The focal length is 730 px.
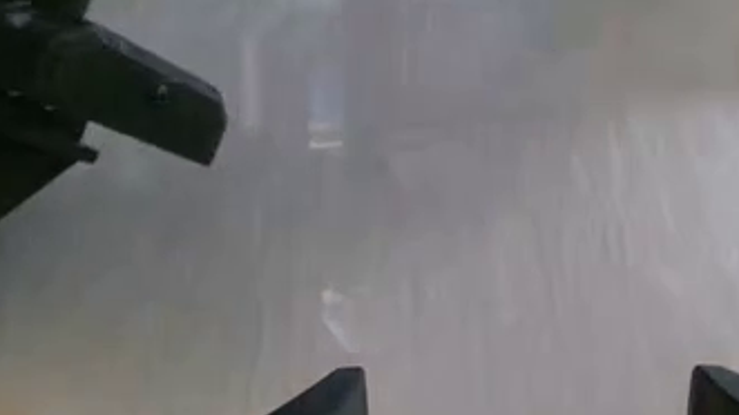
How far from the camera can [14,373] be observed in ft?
0.77

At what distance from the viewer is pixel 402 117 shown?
0.976 feet

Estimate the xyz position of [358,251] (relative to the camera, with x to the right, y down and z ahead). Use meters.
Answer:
(-0.003, 0.015, 0.255)

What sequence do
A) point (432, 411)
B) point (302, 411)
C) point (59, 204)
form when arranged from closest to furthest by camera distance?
point (302, 411) → point (432, 411) → point (59, 204)

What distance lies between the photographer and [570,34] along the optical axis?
12.84 inches

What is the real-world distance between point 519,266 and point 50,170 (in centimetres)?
14.7

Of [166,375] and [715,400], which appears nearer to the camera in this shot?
[715,400]

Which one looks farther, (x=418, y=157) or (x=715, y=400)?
(x=418, y=157)

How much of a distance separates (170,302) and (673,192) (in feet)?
0.60

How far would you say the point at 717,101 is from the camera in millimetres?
292

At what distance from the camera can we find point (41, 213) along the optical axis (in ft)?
0.91

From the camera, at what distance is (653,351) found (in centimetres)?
21.9

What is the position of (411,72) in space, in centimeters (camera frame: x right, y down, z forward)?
(1.9, -5.7, 31.5)

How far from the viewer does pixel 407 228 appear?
259mm

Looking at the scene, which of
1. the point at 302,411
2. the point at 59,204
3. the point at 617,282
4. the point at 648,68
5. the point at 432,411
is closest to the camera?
the point at 302,411

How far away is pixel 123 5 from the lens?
0.36 metres

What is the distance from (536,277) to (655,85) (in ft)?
0.38

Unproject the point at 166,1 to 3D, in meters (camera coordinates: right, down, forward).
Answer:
(-0.091, -0.094, 0.358)

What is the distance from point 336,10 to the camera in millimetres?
346

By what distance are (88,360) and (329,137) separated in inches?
4.66

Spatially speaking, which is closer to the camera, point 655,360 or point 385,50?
point 655,360

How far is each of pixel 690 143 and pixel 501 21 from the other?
4.18 inches

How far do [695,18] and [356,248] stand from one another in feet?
0.66
